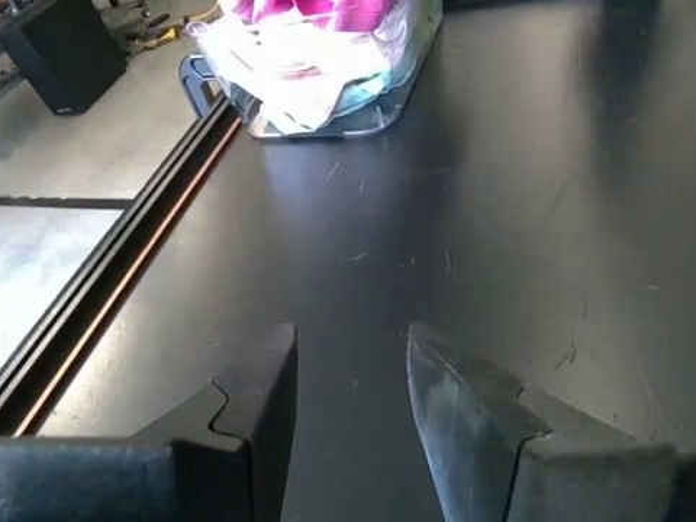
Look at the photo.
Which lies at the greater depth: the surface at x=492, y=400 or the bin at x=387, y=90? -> The bin at x=387, y=90 is the farther one.
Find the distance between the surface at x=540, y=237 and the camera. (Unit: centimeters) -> I'd say 28.5cm.
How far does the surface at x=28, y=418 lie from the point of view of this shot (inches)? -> Somewhere near 11.1in.
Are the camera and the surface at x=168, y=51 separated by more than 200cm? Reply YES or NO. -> YES.
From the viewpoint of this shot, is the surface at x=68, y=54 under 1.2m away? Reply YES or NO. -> NO.
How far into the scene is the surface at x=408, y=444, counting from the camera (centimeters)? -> 22.3cm from the camera.
